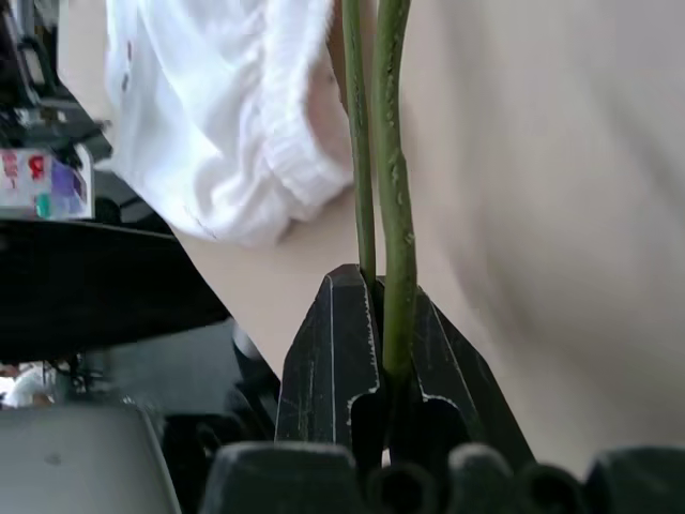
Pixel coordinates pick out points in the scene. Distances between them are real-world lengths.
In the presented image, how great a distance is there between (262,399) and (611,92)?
0.995 ft

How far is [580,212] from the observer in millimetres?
109

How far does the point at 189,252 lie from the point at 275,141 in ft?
0.527

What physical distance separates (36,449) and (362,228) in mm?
283

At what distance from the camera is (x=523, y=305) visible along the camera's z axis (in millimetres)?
122

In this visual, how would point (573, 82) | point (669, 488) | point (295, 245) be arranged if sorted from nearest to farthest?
point (669, 488), point (573, 82), point (295, 245)

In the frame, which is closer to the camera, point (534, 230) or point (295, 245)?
point (534, 230)

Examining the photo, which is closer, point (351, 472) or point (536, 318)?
point (351, 472)

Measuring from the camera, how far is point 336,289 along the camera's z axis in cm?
7.5

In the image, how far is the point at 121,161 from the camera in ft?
1.102

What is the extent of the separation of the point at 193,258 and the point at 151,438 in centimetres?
12.5

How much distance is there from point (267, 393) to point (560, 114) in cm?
29.5

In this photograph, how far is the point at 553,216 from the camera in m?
0.113

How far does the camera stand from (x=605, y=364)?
0.109 m

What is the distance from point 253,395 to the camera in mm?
334

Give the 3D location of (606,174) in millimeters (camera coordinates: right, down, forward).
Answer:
(66, -20, 104)

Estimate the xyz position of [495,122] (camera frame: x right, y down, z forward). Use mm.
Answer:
(45, -39, 122)

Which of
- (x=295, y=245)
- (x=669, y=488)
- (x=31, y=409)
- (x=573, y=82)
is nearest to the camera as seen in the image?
(x=669, y=488)

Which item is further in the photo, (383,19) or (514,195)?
(514,195)

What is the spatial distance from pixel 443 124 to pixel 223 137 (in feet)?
0.361

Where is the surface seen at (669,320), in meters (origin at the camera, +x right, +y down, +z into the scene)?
(0.077, 0.015, 0.098)

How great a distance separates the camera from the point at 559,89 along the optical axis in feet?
0.357

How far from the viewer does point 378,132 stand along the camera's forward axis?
2.37 inches
